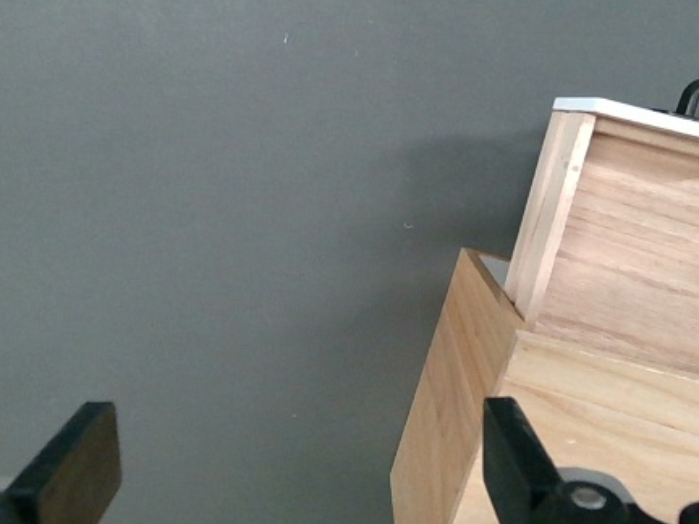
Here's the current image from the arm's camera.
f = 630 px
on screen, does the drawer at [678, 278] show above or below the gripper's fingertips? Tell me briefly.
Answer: In the picture, the drawer at [678, 278] is above the gripper's fingertips.
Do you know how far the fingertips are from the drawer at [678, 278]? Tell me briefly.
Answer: Approximately 0.393 m.
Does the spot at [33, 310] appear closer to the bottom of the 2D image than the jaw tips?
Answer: No.
